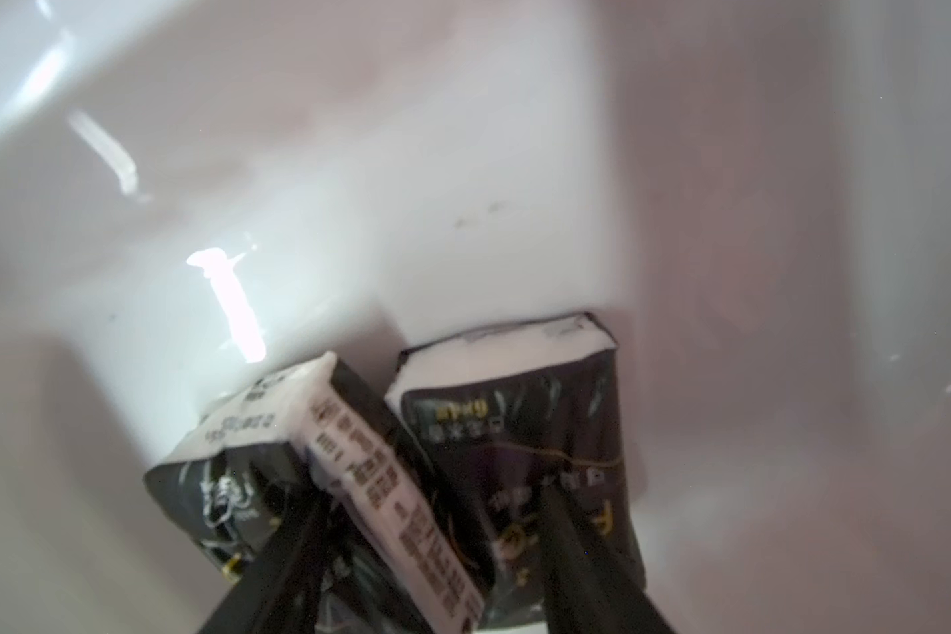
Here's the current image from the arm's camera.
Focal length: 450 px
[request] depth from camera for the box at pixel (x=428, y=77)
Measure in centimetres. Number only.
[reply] 9.3
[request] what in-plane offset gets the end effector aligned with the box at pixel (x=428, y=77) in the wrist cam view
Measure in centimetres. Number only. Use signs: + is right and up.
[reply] [-0.2, +7.8]
